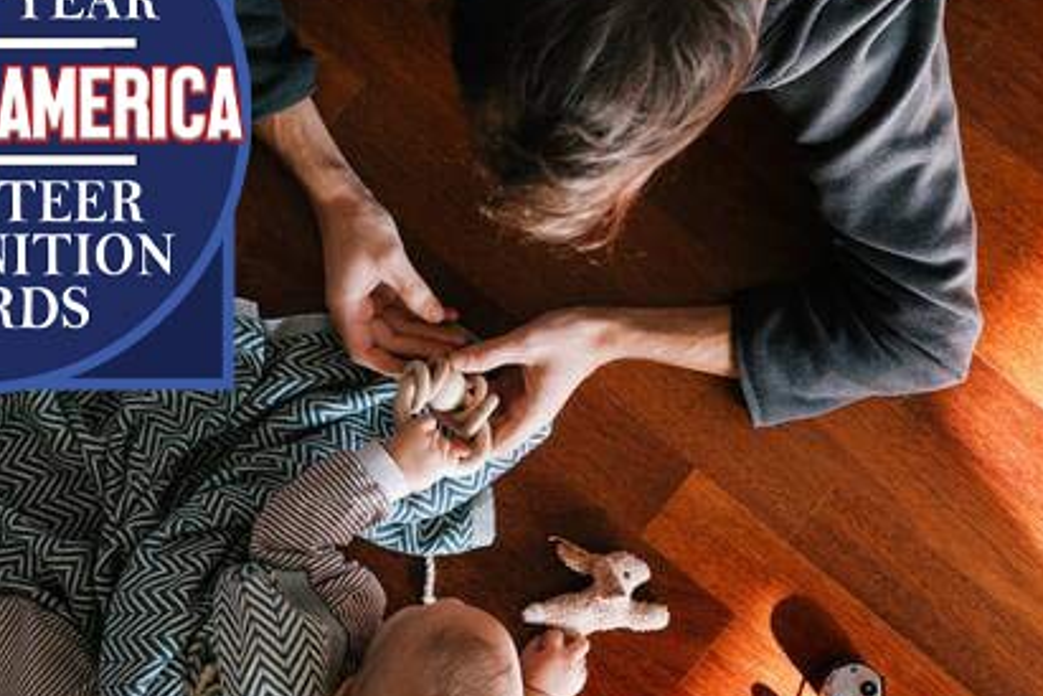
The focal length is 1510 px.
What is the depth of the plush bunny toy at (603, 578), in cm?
108.5
